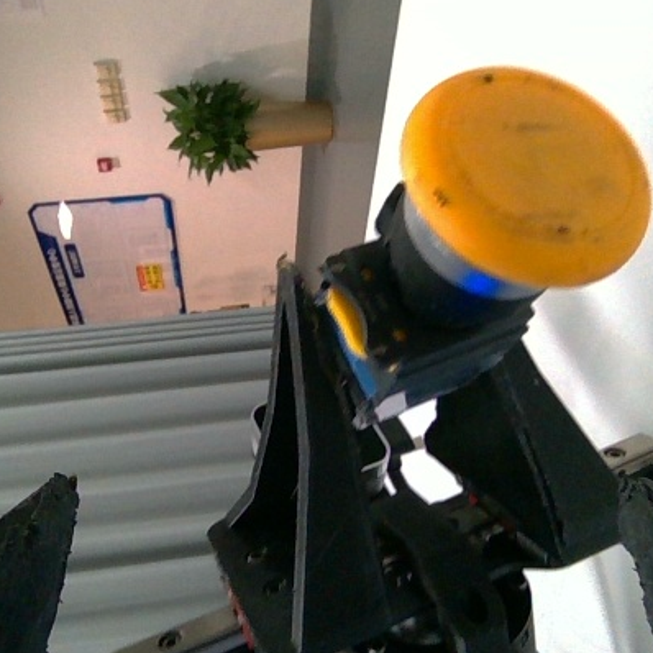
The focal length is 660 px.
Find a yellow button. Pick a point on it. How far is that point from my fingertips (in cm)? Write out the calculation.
Where the fingertips would meet: at (333, 495), depth ≈ 10.0 cm
Yellow button: at (527, 178), depth ≈ 8.9 cm
Ahead = object depth - fingertip depth = 8.9 - 10.0 = -1.1 cm
Right of the fingertips ≈ 2.6 cm
Down from the fingertips ≈ -4.6 cm
Straight-line distance = sqrt(ahead^2 + right^2 + down^2) = sqrt((-1.1)^2 + 2.6^2 + (-4.6)^2) = 5.4 cm
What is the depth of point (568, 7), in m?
0.257
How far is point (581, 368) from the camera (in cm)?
27.5
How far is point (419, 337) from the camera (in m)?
0.120
